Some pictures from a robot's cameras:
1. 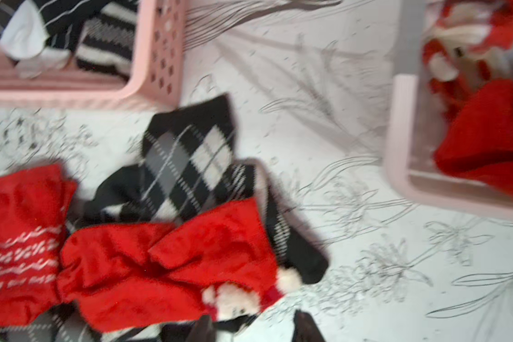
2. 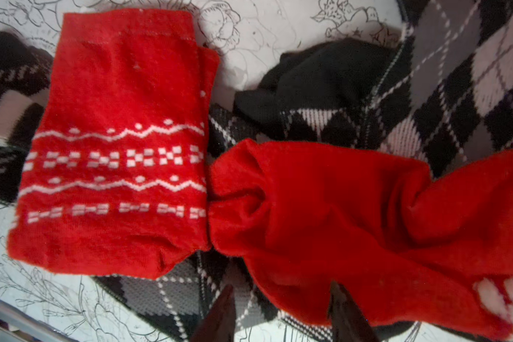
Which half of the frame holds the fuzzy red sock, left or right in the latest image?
left
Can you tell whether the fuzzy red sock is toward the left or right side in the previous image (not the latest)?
left
